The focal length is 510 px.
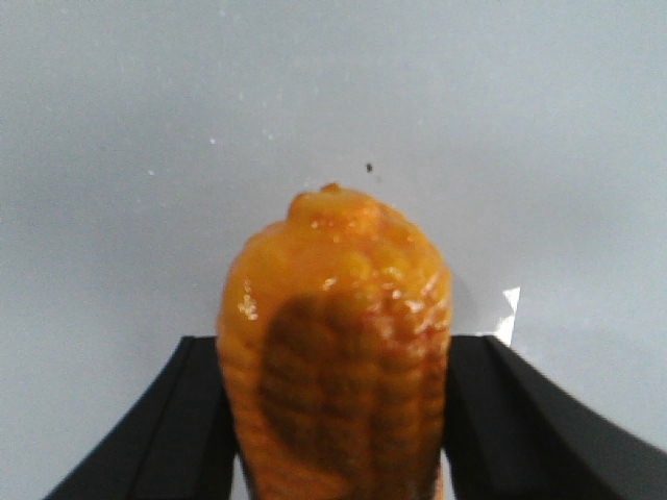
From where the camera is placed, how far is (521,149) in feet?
0.414

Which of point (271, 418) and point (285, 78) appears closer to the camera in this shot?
point (271, 418)

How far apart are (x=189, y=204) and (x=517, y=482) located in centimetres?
9.9

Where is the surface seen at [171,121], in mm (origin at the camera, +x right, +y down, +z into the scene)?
(-40, -30, 131)

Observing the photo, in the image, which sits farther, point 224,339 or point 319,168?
point 319,168

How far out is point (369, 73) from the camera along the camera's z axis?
12.4 centimetres

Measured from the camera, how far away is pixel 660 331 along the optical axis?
0.137 m

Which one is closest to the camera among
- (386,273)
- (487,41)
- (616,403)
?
(386,273)

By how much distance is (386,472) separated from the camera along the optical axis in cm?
9.2

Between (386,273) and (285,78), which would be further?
(285,78)

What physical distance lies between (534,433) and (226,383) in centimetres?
5.3

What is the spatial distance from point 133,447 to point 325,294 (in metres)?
0.038

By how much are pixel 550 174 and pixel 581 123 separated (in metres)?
0.013

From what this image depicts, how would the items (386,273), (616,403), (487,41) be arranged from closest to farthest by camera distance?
(386,273), (487,41), (616,403)

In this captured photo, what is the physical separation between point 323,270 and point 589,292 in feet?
0.282

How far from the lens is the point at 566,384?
0.470 feet

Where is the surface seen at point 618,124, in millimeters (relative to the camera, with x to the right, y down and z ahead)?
(69, -27, 123)

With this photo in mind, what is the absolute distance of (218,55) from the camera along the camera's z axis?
125 millimetres

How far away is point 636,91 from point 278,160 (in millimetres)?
86

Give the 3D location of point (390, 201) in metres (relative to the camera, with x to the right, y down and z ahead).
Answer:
(0.016, -0.009, 0.132)

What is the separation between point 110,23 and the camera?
0.410 feet

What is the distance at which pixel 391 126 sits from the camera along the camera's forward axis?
0.416 ft

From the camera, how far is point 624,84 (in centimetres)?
12.0
